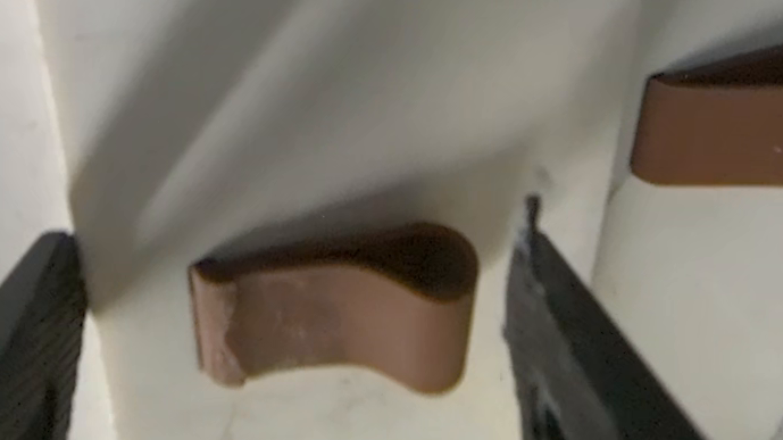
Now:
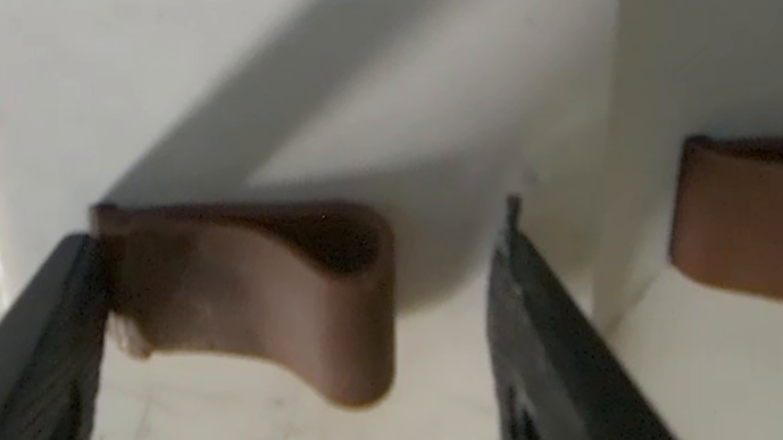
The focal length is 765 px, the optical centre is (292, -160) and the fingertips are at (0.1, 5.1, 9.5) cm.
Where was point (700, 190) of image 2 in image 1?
[657, 115]
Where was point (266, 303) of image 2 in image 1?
[355, 320]
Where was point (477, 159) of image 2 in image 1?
[515, 151]
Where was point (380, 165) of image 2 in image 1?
[444, 171]
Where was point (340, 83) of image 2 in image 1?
[422, 112]
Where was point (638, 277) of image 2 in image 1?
[609, 189]
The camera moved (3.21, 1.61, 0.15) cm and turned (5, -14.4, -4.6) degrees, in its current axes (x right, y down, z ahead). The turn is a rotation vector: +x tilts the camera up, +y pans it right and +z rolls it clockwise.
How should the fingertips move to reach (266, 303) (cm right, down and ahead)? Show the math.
Match in image 1: (355, 320)
Lens distortion: small
With the camera's turn undone = (355, 320) rotated by (-5, 14.4, 4.6) degrees = (520, 459)
Parallax in x = 520 - 266 = 254 px
Pixels from centre = 520 - 292 = 228 px
Depth = (focal length * move right - pixels from centre * move ahead) / parallax = (765 * 3.21 - 228 * 0.15) / 254 = (2455.65 - 34.2) / 254 = 2421.45 / 254 = 9.5 cm
Right of the camera ~ -0.3 cm
Down from the camera ~ 5.4 cm
From the fingertips = (right, down, depth) - fingertips = (-0.3, 5.4, 9.5) - (0.1, 5.1, 9.5) = (-0.4, 0.3, 0.0) cm
Between the fingers? yes
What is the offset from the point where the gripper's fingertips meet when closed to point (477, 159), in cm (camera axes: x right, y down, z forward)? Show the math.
Match in image 1: (515, 151)
Lens distortion: small
With the camera's turn undone = (515, 151) rotated by (-5, 14.4, 4.6) degrees = (727, 302)
Parallax in x = 727 - 477 = 250 px
Pixels from centre = 727 - 292 = 435 px
Depth = (focal length * move right - pixels from centre * move ahead) / parallax = (765 * 3.21 - 435 * 0.15) / 250 = (2455.65 - 65.25) / 250 = 2390.4 / 250 = 9.6 cm
Right of the camera ~ 2.3 cm
Down from the camera ~ 3.7 cm
From the fingertips = (right, down, depth) - fingertips = (2.3, 3.7, 9.6) - (0.1, 5.1, 9.5) = (2.2, -1.4, 0.1) cm
Between the fingers? maybe
